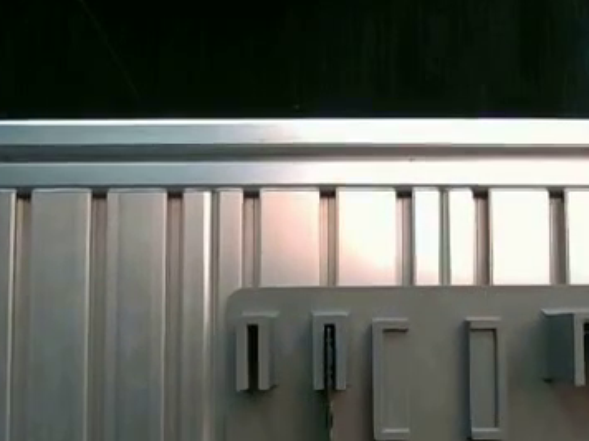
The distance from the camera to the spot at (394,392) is 310 mm.
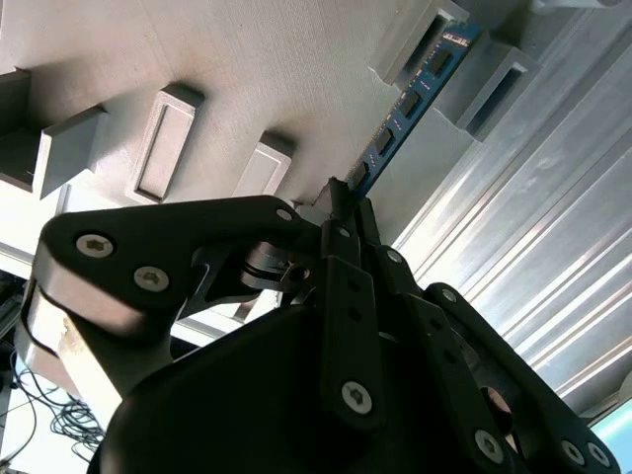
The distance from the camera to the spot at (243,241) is 104 mm.
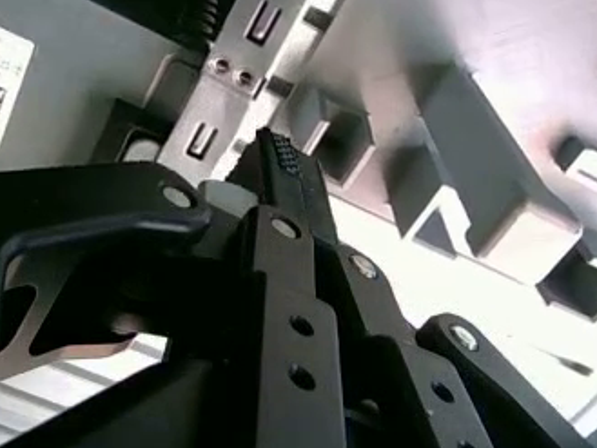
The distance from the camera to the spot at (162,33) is 198 mm.
